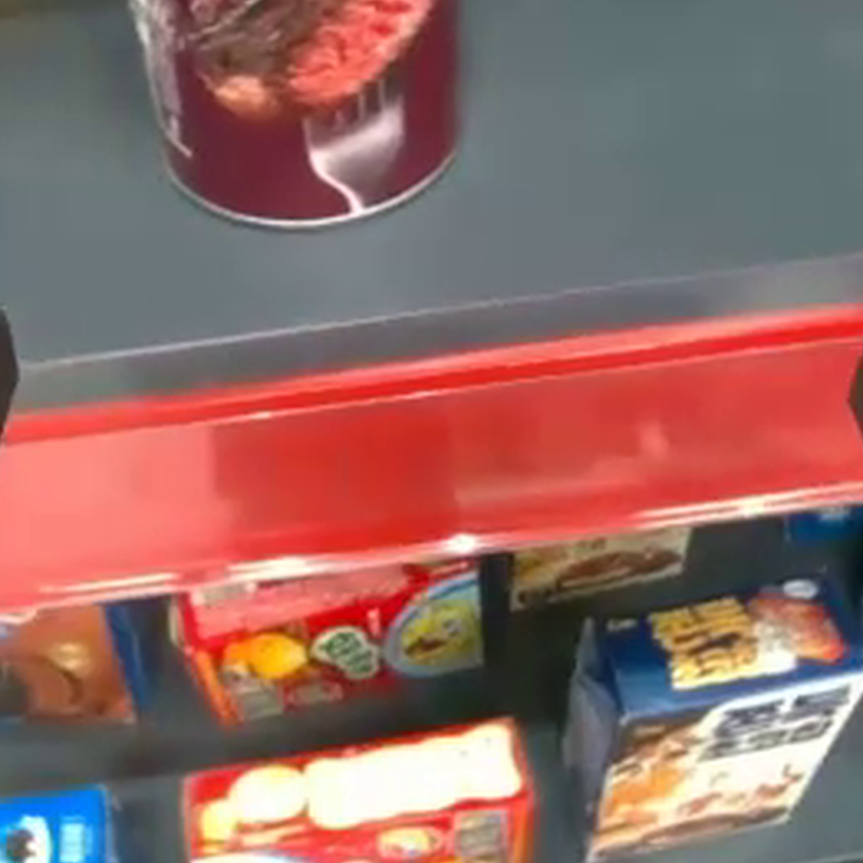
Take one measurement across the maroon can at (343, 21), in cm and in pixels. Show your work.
True span ≈ 5.9 cm
Edge pixels: (136, 21), (456, 21)
Span in the image = 456 - 136 = 320 px
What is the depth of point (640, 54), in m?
0.249
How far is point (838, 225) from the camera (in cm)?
20.7
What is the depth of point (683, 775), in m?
0.454
